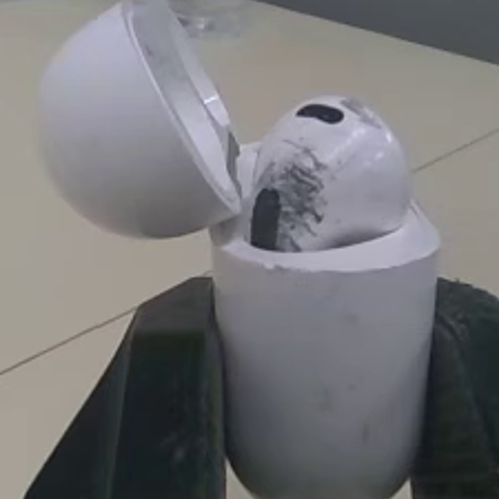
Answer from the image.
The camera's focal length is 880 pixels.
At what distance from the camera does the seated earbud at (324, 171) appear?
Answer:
Around 72 mm.
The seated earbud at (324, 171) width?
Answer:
I'd estimate 14 mm.
